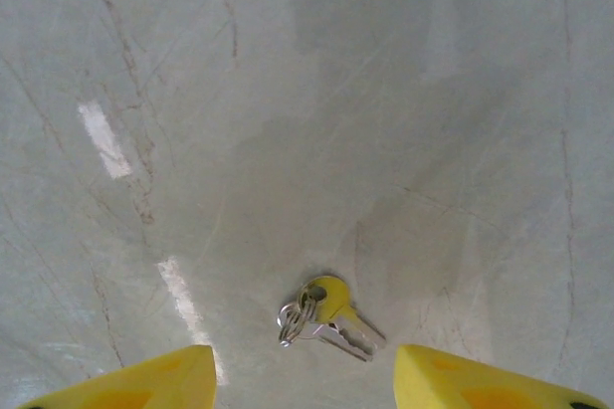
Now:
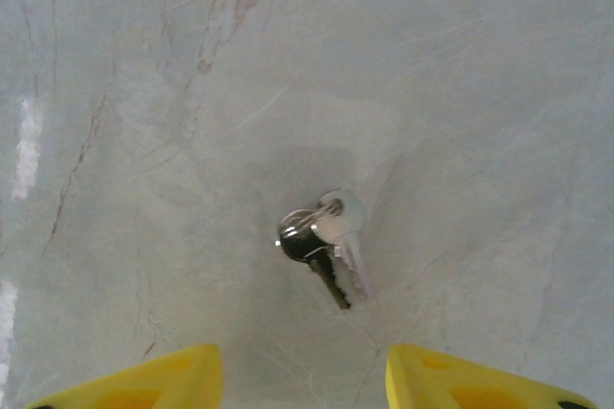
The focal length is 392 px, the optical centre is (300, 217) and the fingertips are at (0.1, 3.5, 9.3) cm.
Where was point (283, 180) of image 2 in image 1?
[263, 282]
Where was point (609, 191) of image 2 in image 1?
out of view
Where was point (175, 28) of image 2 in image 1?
[105, 197]
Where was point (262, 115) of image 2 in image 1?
[216, 238]
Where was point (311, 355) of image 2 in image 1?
[357, 395]
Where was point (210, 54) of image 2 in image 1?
[144, 205]
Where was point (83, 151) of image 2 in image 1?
[106, 314]
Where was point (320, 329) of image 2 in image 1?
[356, 376]
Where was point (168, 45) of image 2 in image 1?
[109, 213]
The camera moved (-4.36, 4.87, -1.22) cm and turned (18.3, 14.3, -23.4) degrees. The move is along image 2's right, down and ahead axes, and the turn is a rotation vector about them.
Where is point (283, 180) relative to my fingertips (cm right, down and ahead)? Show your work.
In image 1: (263, 282)
Lens distortion: small
With the camera's turn undone = (263, 282) rotated by (-18.3, -14.3, 23.4) degrees = (96, 382)
Shift in y = 382 - 180 = 202 px
Pixels from centre = 382 - 217 = 165 px
Depth = (focal length * move down - pixels from centre * move ahead) / shift = (392 * 4.87 - 165 * (-1.22)) / 202 = (1909.04 - (-201.3)) / 202 = 2110.34 / 202 = 10.4 cm
Right of the camera = (x - centre x) * depth / focal length = (283 - 300) * 10.4 / 392 = -0.5 cm
Down from the camera = (y - centre y) * depth / focal length = (180 - 217) * 10.4 / 392 = -1.0 cm
From the fingertips = (right, down, depth) - fingertips = (-0.5, -1.0, 10.4) - (0.1, 3.5, 9.3) = (-0.6, -4.5, 1.1) cm
Would closing now pinch that exact spot? no
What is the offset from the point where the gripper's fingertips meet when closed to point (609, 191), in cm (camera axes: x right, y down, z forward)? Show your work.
In image 1: out of view, so can't triangulate
Depth ≈ 10.7 cm
Right of the camera = (x - centre x) * depth / focal length = (609 - 300) * 10.7 / 392 = 8.4 cm
Down from the camera = (y - centre y) * depth / focal length = (191 - 217) * 10.7 / 392 = -0.7 cm
From the fingertips = (right, down, depth) - fingertips = (8.4, -0.7, 10.7) - (0.1, 3.5, 9.3) = (8.3, -4.2, 1.4) cm
Would closing now pinch that exact spot? no
